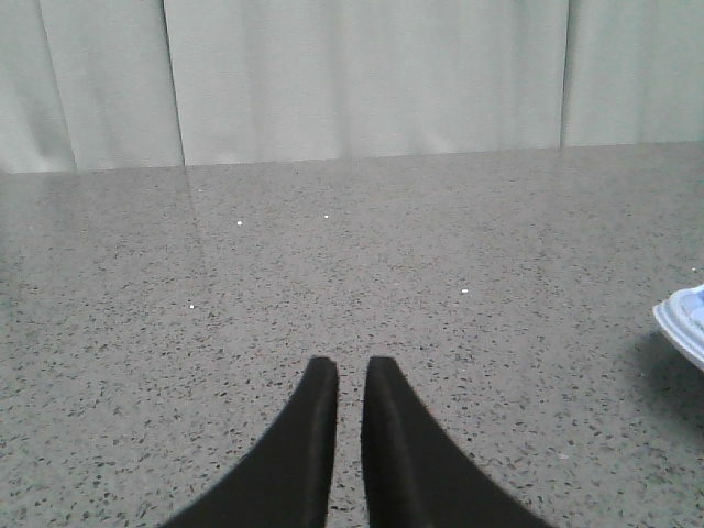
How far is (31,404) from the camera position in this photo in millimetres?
248

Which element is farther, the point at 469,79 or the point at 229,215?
the point at 469,79

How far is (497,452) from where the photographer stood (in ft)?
0.690

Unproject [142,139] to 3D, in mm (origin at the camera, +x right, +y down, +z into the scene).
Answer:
(-229, -112, 593)

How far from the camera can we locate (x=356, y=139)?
2.017 ft

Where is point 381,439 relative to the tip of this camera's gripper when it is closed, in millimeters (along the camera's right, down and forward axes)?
(5, -1, -29)

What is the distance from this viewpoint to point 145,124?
587mm

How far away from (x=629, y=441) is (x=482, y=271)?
152mm

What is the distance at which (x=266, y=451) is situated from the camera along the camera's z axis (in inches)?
3.02

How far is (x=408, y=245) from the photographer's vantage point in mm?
390

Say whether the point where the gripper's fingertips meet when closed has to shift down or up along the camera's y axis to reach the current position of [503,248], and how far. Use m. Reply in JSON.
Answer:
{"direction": "up", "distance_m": 0.029}

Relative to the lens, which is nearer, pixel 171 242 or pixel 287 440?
pixel 287 440

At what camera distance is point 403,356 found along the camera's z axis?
26.9cm

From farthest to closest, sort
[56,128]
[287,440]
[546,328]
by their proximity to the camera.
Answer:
[56,128] → [546,328] → [287,440]

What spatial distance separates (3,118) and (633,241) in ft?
1.991

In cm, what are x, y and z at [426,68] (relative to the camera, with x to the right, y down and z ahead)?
(7.9, -18.6, 58.4)

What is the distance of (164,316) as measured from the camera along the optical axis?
12.37 inches

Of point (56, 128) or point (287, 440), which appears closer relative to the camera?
point (287, 440)

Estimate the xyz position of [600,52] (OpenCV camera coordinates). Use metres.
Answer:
(0.264, -0.202, 0.584)

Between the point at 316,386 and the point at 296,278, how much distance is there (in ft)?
0.842

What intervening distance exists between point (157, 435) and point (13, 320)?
0.150 m

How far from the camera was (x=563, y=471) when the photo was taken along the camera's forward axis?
20.1 cm

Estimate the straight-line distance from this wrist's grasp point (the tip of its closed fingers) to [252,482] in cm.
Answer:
4.9

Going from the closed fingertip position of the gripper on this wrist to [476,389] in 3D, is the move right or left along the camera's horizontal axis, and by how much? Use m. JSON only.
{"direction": "right", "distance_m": 0.056}

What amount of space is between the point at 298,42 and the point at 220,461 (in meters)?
0.457

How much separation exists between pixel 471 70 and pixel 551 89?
0.092 metres

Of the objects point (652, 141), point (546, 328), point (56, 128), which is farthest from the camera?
point (652, 141)
